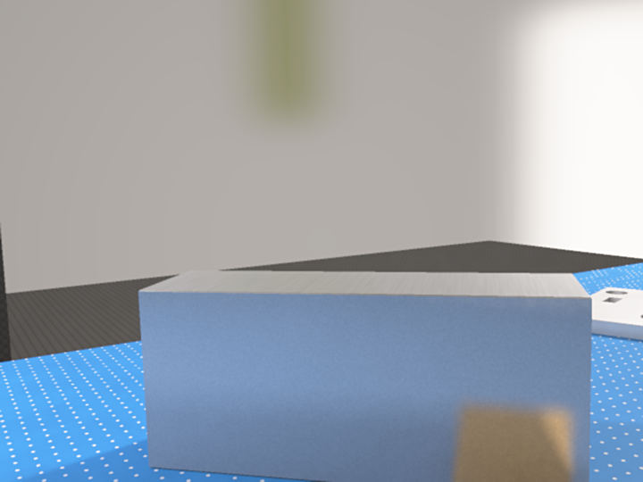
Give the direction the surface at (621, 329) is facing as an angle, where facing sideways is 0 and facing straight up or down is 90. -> 0 degrees
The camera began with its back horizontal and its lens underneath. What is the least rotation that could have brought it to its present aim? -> 83 degrees
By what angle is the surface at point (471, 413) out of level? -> 90 degrees
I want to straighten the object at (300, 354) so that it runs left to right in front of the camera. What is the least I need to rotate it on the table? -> 13 degrees
